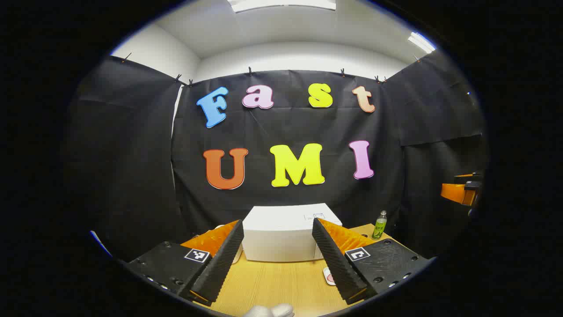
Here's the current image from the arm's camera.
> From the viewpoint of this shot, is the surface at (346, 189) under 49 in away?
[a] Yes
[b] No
a
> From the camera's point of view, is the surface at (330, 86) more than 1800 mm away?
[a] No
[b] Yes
a
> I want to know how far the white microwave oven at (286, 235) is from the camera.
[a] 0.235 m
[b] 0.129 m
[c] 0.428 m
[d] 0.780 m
c
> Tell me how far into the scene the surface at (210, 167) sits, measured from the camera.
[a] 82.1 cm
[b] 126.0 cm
a
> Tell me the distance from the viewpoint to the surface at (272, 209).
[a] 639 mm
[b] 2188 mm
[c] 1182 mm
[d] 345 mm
a
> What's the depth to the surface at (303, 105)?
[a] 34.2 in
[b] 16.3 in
a
